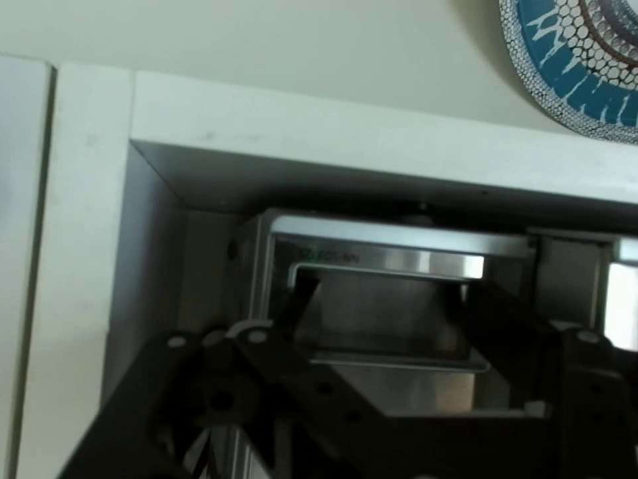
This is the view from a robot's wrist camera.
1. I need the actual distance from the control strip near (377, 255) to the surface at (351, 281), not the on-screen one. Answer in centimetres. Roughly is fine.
Straight line: 1 centimetre.
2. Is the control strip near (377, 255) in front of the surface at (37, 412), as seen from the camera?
Nope
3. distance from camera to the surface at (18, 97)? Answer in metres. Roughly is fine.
It's roughly 0.12 metres from the lens.
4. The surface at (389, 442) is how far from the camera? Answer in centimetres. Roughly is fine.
Depth: 8 centimetres.
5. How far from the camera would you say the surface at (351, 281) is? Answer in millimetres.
Close to 157 millimetres.
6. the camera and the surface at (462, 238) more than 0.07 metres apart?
Yep
